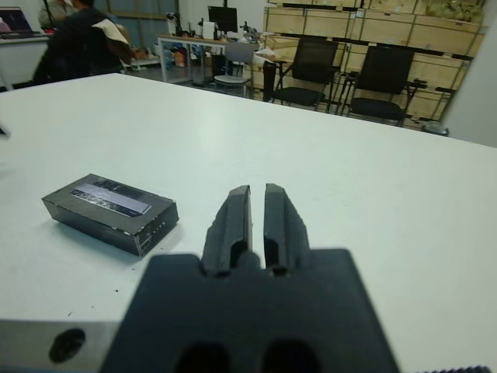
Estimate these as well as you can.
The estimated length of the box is 12.4 cm.
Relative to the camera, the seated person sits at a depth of 175.7 cm.
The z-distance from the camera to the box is 19.8 cm.
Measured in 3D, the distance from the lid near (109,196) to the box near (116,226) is 5.0 cm.
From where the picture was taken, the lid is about 23.0 cm away.
